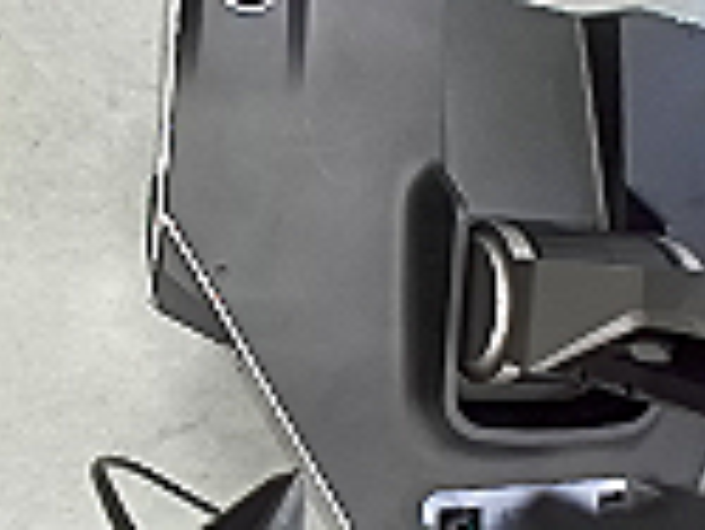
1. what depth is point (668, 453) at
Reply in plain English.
Depth: 48.7 cm.
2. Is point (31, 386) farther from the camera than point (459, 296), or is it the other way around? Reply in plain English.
point (31, 386)
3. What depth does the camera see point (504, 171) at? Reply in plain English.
Maybe 49.4 cm.
